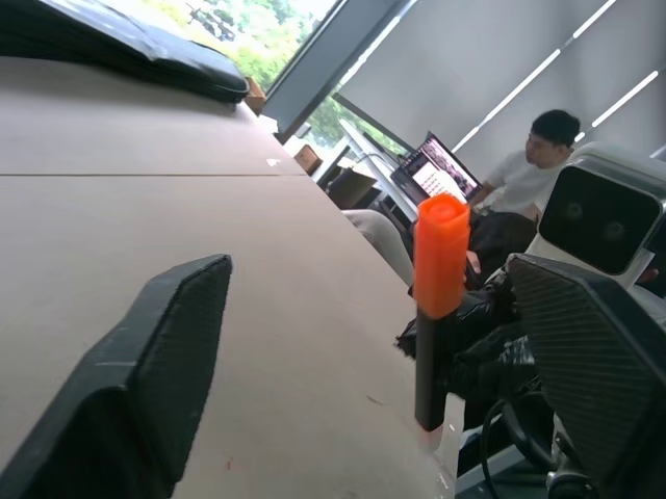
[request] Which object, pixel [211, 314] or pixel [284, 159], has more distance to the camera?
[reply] pixel [284, 159]
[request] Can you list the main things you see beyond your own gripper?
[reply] Marker-like object, table, laptop, seated person, dark bag or case, windows
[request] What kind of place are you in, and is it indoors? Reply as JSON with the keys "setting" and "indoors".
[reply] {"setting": "office or workspace", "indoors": true}
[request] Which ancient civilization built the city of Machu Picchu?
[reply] Machu Picchu was built by the Inca in the 15th century.
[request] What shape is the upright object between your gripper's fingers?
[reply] A slim cylinder
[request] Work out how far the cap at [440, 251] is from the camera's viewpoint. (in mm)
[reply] roughly 98 millimetres
